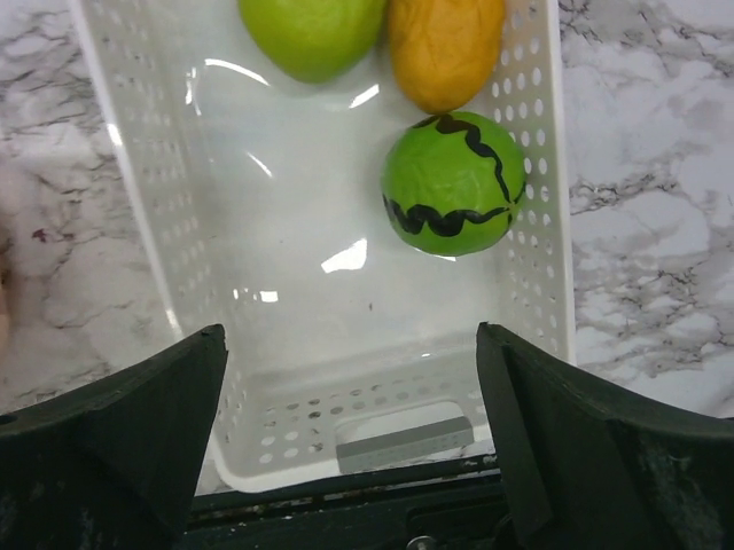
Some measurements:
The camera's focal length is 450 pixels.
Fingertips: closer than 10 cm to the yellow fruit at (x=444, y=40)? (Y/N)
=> N
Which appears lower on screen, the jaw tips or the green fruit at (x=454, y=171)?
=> the jaw tips
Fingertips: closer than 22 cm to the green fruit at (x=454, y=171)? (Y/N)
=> Y
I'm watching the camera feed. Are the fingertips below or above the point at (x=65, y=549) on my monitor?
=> above
